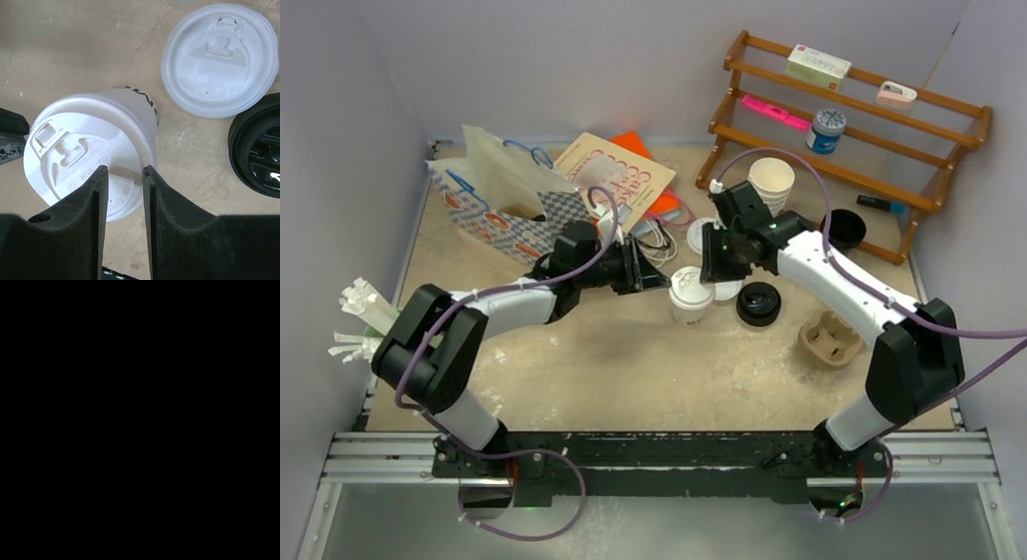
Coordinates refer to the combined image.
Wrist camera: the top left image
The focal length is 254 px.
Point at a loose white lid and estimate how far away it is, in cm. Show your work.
Position in the image: (220, 58)
Endpoints: (165, 46), (275, 76)
Size in pixels = √((275 − 165)² + (76 − 46)²) = 114 px
True size ≈ 9.3 cm
Depth = focal length × true size ÷ size in pixels = 254 × 9.3 ÷ 114 = 20.7 cm
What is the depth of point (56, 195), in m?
0.168
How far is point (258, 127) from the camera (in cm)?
20.0
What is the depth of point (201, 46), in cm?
21.7
